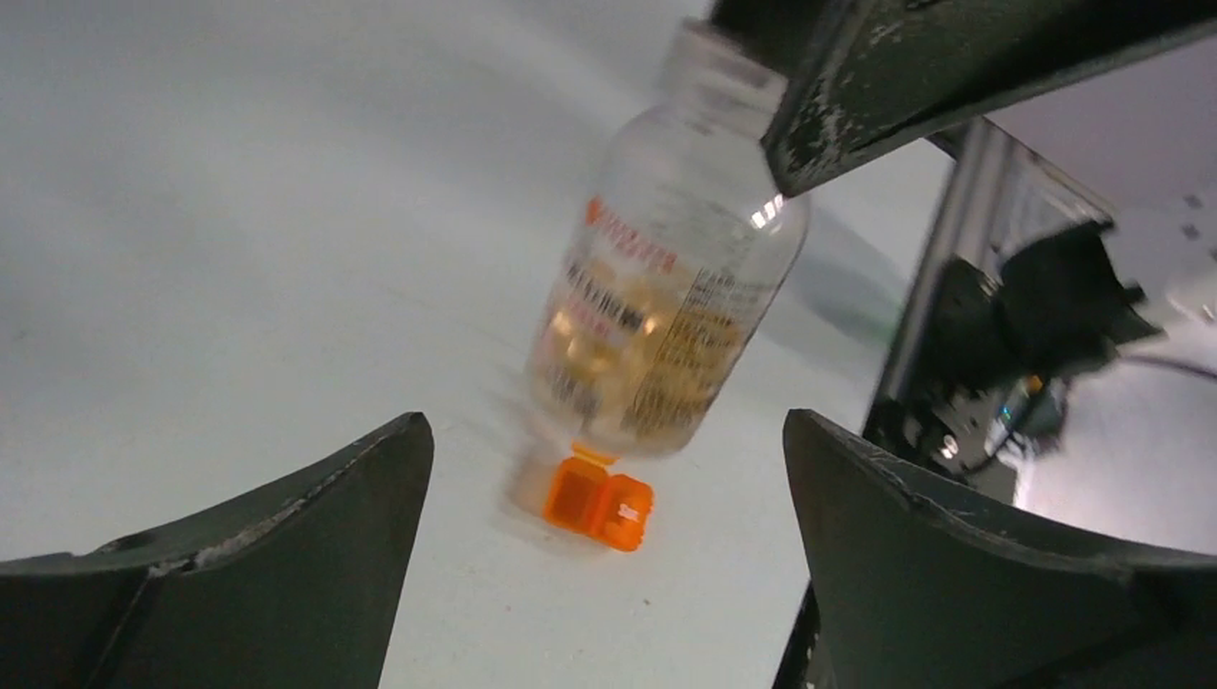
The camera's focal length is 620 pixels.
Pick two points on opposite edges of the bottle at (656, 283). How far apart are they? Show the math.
True size ~ 9.1 cm
Edges: (573, 432), (774, 74)
Size in the image = sqrt((774 - 573)**2 + (432 - 74)**2) = 411 px
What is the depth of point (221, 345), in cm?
34.8
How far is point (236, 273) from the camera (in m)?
0.366
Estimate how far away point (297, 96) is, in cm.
42.7
